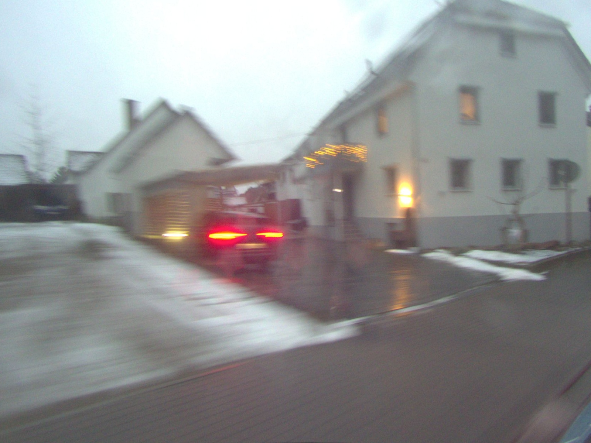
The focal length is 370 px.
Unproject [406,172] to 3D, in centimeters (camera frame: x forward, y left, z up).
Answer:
(1372, -423, 178)

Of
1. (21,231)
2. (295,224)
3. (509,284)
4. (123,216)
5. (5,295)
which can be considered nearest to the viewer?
(5,295)

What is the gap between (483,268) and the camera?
9.68 metres

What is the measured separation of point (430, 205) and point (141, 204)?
1004 cm

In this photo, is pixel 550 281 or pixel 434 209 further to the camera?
pixel 434 209

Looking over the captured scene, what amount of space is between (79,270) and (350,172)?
13.3 meters

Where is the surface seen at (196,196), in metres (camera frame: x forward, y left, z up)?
(13.55, 3.60, 0.88)

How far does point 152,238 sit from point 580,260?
1307 cm

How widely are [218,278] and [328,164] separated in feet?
31.8

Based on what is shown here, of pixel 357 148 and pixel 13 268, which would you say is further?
pixel 357 148

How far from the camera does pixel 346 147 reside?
16494 millimetres

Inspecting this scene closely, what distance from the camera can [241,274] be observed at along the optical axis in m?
9.15

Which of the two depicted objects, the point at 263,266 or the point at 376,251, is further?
the point at 376,251

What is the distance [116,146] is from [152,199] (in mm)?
10051

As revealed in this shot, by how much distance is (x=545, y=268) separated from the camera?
9305mm

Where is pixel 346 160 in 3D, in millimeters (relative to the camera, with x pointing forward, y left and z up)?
(16574, -2326, 2679)

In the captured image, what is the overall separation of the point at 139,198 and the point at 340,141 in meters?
8.66

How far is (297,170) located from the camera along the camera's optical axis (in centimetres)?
2266

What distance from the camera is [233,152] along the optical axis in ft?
46.0

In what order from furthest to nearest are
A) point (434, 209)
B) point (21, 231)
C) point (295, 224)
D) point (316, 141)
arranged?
point (295, 224), point (316, 141), point (21, 231), point (434, 209)

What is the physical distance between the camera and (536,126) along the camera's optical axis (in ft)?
46.5

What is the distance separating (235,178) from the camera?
448 inches

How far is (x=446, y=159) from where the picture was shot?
13137 millimetres
